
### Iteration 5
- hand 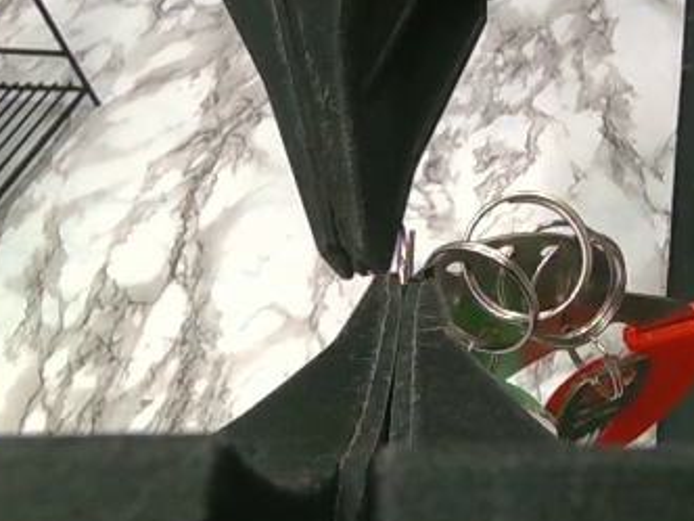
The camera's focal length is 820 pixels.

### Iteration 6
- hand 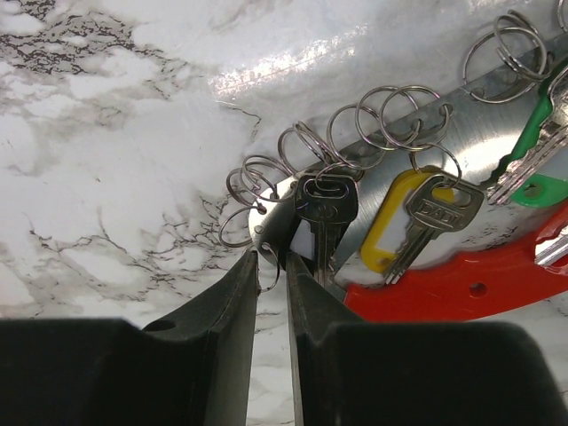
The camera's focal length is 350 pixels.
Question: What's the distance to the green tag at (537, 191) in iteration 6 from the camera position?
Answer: 4.6 in


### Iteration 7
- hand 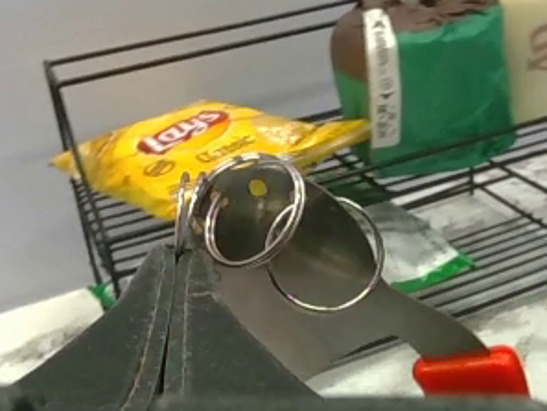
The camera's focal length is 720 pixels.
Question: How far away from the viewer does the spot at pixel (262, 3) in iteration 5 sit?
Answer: 6.3 in

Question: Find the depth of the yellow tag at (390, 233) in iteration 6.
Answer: 5.4 in

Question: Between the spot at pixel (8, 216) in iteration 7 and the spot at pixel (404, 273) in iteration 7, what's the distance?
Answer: 14.6 in

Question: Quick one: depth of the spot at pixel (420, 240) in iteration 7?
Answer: 23.2 in

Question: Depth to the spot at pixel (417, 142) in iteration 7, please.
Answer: 21.1 in

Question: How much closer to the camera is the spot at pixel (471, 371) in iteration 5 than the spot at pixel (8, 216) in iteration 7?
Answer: 22.6 in

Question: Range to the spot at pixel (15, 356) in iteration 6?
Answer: 1.3 in

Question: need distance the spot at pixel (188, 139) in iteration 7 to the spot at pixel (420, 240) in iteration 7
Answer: 8.0 in

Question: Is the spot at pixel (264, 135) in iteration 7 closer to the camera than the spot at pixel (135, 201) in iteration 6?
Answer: no

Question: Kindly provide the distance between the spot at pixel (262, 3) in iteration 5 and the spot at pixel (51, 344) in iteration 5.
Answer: 16.2 in

